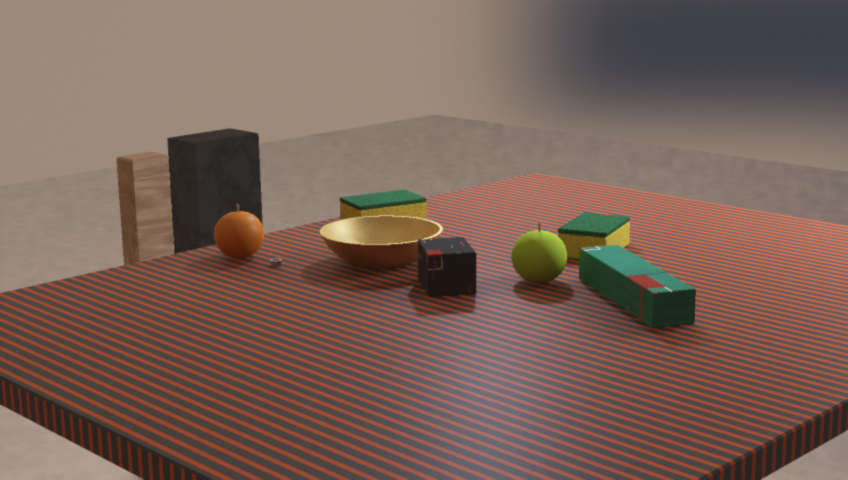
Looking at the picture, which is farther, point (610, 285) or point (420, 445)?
point (610, 285)

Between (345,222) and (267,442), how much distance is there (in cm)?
59.9

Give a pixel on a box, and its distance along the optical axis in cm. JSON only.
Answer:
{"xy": [637, 286], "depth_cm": 133.4}

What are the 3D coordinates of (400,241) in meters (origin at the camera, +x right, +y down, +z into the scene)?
(-0.029, 0.002, 1.612)

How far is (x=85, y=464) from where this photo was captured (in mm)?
2978

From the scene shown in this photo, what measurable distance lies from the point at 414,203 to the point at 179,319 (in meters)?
0.48

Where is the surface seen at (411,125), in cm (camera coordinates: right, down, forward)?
(-7.2, -65.9, 757.5)

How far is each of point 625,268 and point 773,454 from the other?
15.13 inches

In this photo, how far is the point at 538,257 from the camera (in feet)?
4.73

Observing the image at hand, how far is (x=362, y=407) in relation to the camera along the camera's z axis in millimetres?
1112

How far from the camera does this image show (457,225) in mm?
1745

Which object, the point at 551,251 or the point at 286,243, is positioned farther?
the point at 286,243

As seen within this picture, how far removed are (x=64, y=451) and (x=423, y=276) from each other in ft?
6.10

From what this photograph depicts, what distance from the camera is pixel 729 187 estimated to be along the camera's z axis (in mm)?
5794

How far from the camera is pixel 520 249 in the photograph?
4.770 ft

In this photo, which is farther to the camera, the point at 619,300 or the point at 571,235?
the point at 571,235

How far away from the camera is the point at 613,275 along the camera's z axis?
139.0cm

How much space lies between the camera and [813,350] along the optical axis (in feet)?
4.06
